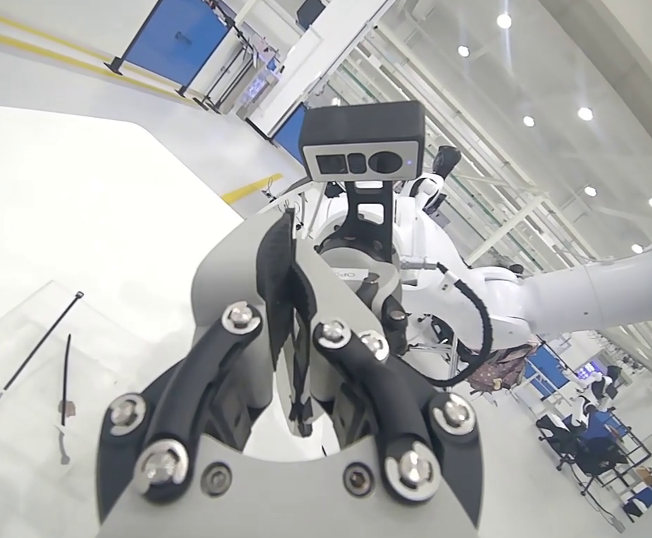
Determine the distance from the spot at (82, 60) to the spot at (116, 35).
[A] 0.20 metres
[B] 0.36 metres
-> [B] 0.36 metres
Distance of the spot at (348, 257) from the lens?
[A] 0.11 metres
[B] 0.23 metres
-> [B] 0.23 metres
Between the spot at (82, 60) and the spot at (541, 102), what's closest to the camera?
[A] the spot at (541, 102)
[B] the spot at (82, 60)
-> [B] the spot at (82, 60)
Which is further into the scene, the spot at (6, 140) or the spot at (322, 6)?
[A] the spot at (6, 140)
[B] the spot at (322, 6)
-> [B] the spot at (322, 6)
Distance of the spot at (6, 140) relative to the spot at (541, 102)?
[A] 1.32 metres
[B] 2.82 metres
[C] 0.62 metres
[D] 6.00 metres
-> [D] 6.00 metres
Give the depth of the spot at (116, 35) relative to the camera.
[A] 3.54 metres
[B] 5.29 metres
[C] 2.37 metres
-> [C] 2.37 metres
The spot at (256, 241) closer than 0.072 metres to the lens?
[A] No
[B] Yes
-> [A] No
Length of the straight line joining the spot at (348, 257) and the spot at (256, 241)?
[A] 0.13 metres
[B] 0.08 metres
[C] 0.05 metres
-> [A] 0.13 metres
